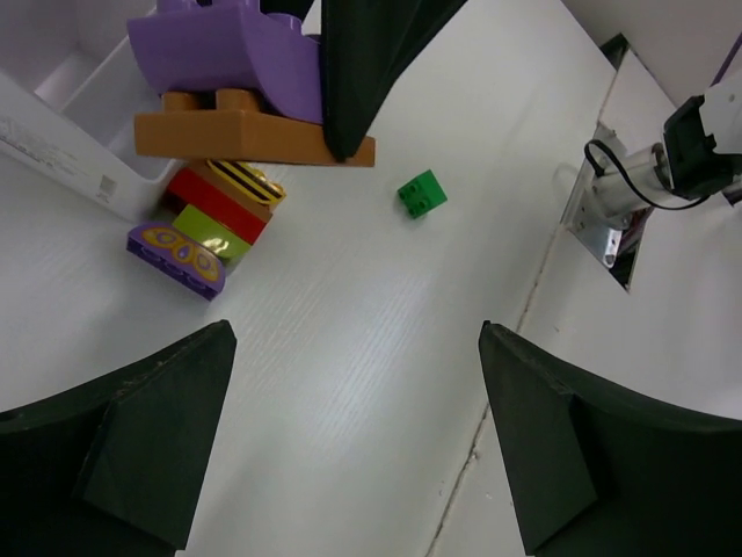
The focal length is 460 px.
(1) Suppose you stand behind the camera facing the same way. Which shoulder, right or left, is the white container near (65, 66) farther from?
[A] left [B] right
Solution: [B] right
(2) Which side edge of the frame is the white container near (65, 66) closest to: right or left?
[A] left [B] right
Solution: [A] left
